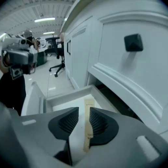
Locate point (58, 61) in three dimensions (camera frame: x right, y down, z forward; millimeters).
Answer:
(-742, -656, 1300)

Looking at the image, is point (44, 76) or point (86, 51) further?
point (44, 76)

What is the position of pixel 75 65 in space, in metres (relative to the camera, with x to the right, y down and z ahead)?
(-0.063, -0.132, 0.331)

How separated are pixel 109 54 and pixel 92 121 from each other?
16.0cm

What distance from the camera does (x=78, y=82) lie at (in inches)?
13.35

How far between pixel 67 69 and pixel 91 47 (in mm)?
520

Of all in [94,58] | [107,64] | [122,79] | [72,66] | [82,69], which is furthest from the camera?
[72,66]

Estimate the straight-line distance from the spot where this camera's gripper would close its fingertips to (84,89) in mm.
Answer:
127

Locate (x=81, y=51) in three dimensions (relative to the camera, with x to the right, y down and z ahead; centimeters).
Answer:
(-1.0, -15.0, 20.6)

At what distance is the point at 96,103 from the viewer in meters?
0.233

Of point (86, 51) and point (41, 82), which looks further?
point (41, 82)

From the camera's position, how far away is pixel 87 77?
232 millimetres

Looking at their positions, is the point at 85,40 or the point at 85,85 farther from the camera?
the point at 85,85

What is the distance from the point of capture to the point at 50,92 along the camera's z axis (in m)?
0.597

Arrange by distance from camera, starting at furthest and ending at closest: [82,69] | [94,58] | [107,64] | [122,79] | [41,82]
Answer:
[41,82]
[82,69]
[94,58]
[107,64]
[122,79]

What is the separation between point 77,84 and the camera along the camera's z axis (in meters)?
0.385

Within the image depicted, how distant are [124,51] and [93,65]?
3.94 inches

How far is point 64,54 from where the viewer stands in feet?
2.027

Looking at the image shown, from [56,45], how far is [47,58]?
1.486 metres

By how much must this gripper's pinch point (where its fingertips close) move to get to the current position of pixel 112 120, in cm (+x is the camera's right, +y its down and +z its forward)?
(4.7, -0.2, -5.3)

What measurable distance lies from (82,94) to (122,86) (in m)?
0.176

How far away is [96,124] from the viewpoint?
8.5 cm

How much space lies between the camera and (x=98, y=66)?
0.142m

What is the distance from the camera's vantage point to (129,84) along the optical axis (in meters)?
0.075

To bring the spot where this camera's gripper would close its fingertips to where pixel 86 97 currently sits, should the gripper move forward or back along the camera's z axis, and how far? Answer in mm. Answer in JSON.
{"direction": "forward", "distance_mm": 136}

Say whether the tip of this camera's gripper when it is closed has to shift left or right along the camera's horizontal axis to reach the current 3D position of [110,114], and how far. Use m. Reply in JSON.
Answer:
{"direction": "right", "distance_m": 0.053}

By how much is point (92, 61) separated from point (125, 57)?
0.351 feet
